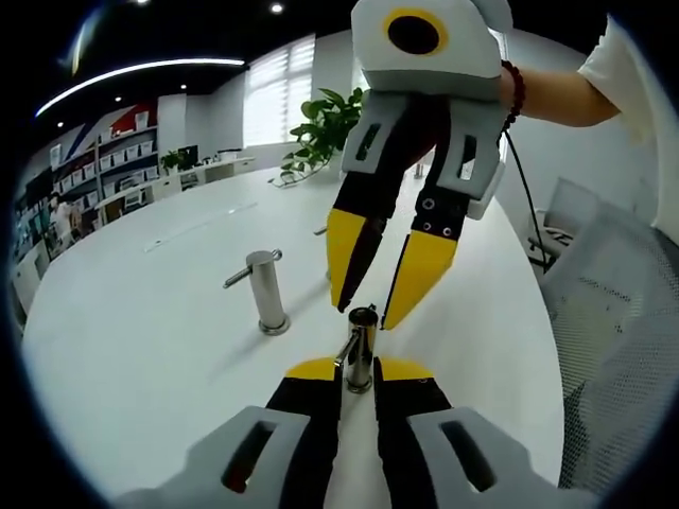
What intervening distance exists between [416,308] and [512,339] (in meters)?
0.099

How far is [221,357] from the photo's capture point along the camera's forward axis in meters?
0.135

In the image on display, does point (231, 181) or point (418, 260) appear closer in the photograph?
point (418, 260)

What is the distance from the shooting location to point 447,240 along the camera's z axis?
0.286 ft

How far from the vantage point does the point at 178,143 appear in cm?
317.9

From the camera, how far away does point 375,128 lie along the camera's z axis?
4.22 inches

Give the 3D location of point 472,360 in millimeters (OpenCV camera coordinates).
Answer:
(90, 78, 143)

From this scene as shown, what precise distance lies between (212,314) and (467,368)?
0.220 metres

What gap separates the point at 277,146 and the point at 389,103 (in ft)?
11.552

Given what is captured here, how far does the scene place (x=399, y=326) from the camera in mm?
178

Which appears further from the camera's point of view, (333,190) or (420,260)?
(333,190)

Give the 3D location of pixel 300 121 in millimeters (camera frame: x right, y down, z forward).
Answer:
(-772, -1952, 2695)

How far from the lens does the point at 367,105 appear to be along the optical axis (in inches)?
4.31

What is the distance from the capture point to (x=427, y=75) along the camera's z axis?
0.264 feet

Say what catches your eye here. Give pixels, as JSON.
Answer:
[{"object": "thin cotter pin", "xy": [348, 347]}]

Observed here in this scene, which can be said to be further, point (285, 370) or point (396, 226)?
point (396, 226)

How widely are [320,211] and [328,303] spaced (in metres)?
0.274

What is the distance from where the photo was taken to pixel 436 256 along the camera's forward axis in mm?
88
